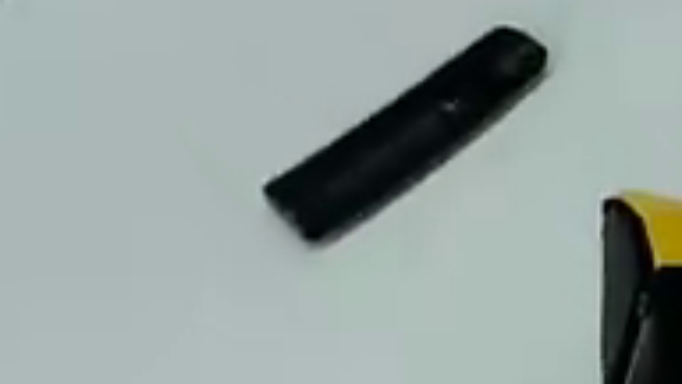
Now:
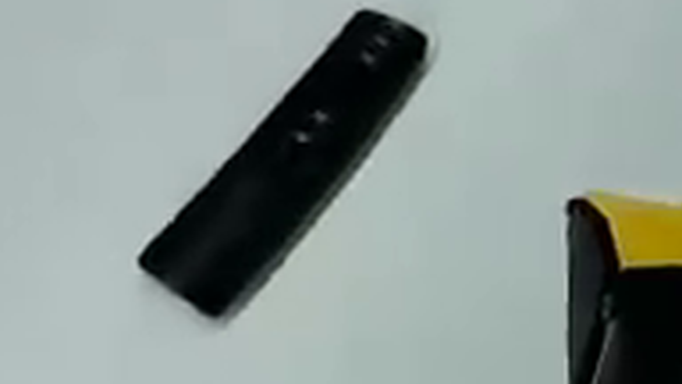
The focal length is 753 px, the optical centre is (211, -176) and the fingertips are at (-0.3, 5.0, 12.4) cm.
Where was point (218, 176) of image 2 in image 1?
[347, 136]
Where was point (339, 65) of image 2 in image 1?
[469, 67]
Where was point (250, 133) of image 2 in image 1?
[383, 107]
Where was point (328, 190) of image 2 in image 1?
[437, 157]
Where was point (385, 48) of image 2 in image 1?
[511, 55]
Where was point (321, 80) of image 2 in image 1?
[452, 76]
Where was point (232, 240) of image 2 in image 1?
[346, 182]
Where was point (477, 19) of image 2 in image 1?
[601, 46]
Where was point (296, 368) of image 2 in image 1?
[381, 297]
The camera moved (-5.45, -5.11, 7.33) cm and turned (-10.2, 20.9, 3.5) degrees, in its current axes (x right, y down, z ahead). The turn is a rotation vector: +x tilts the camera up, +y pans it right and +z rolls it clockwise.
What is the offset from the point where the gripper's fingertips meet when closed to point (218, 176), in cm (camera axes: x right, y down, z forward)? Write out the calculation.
In image 1: (347, 136)
Lens distortion: large, but it mostly cancels out here
Without the rotation = (347, 136) rotated by (10.2, -20.9, -3.5) degrees = (83, -13)
Disparity in y = -13 − 176 = -189 px
Pixels from centre = -13 − (-176) = 163 px
Depth = (focal length × move down − pixels from centre × move ahead) ÷ disparity = (753 × (-5.11) − 163 × 7.33) ÷ (-189) = (-3847.83 − 1194.79) ÷ (-189) = -5042.62 ÷ (-189) = 26.7 cm
Right of the camera ≈ 0.3 cm
Down from the camera ≈ 13.5 cm
From the fingertips = (right, down, depth) − fingertips = (0.3, 13.5, 26.7) − (-0.3, 5.0, 12.4) = (0.6, 8.5, 14.3) cm
Between the fingers? no
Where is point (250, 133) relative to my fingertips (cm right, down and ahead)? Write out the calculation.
In image 1: (383, 107)
Lens distortion: large, but it mostly cancels out here
Without the rotation = (383, 107) rotated by (10.2, -20.9, -3.5) degrees = (115, -45)
Disparity in y = -45 − 133 = -178 px
Pixels from centre = -45 − (-176) = 131 px
Depth = (focal length × move down − pixels from centre × move ahead) ÷ disparity = (753 × (-5.11) − 131 × 7.33) ÷ (-178) = (-3847.83 − 960.23) ÷ (-178) = -4808.06 ÷ (-178) = 27.0 cm
Right of the camera ≈ 1.5 cm
Down from the camera ≈ 11.8 cm
From the fingertips = (right, down, depth) − fingertips = (1.5, 11.8, 27.0) − (-0.3, 5.0, 12.4) = (1.8, 6.8, 14.6) cm
Between the fingers? no
